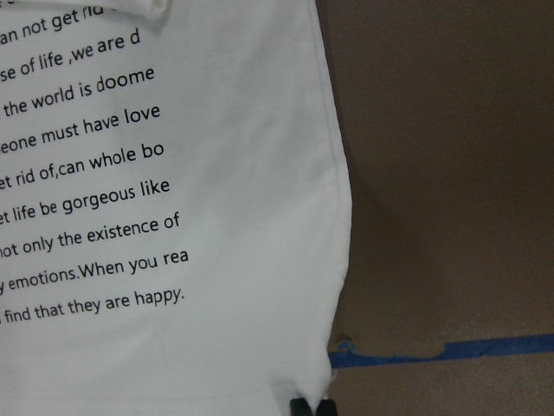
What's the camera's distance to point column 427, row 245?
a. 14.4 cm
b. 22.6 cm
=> b.
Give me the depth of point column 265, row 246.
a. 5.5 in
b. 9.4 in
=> b.
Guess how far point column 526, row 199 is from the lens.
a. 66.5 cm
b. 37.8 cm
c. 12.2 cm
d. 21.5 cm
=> d.
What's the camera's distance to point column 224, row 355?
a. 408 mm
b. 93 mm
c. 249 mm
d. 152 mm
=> c.
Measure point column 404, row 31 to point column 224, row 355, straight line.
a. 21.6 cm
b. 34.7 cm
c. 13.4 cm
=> a.
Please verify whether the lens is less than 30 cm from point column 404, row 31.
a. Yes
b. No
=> a.
